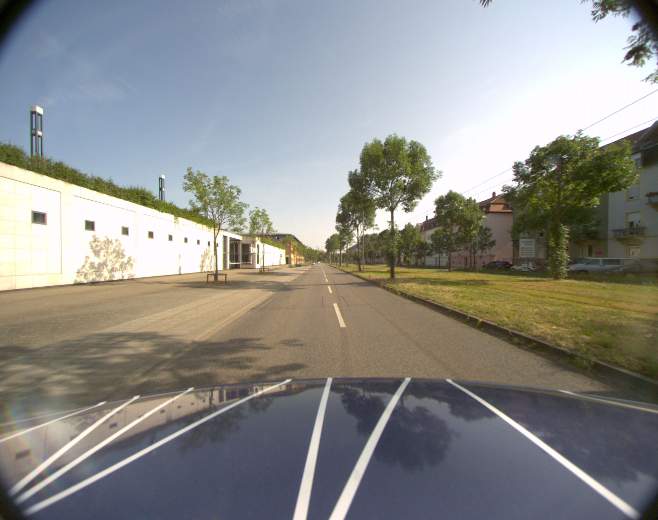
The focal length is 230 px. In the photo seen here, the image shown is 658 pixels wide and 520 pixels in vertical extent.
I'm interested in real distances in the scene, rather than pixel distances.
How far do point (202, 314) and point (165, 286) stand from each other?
354 inches

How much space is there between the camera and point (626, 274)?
63.4 feet

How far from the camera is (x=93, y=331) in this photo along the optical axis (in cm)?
552

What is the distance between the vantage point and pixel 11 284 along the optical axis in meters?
10.0

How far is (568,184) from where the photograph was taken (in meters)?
13.7

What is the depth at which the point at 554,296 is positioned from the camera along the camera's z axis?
951 centimetres

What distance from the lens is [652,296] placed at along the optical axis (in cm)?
959

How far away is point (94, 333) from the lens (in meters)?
5.34

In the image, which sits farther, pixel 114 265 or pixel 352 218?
pixel 352 218

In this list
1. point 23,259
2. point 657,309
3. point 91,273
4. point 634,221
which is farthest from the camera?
point 634,221

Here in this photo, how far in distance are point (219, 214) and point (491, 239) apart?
180 ft

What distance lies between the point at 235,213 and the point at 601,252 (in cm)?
4213

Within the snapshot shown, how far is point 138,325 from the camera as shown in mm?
6081

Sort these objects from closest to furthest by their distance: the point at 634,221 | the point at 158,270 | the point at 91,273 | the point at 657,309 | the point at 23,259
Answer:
the point at 657,309, the point at 23,259, the point at 91,273, the point at 158,270, the point at 634,221

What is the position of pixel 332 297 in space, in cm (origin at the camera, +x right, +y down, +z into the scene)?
(9, 160, 1057)

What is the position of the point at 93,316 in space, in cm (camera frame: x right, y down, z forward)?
(-698, 159, 680)

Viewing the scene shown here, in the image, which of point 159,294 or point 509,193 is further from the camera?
point 509,193

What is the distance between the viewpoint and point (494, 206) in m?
50.1

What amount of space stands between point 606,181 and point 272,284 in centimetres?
2068

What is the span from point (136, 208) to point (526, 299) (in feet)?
77.1

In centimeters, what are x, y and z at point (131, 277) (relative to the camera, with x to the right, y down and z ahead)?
(-1408, 104, 1633)

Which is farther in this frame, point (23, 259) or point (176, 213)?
point (176, 213)

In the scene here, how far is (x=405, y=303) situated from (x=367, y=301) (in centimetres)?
149
